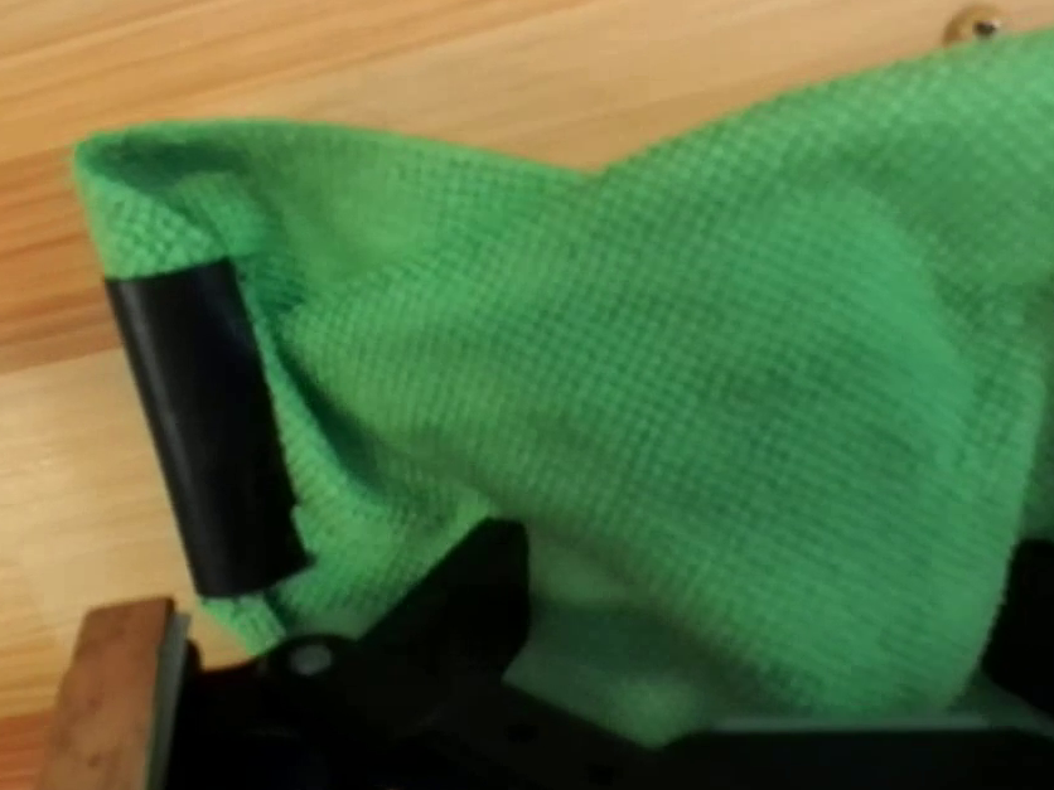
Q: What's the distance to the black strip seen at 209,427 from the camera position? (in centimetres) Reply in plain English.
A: Along the camera's viewing axis, the black strip seen at 209,427 is 14.2cm out.
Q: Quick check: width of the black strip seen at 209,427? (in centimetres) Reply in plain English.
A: Edge to edge, the black strip seen at 209,427 spans 1.8cm.
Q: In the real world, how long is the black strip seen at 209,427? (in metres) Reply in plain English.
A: The longest measurement of the black strip seen at 209,427 is around 0.051m.
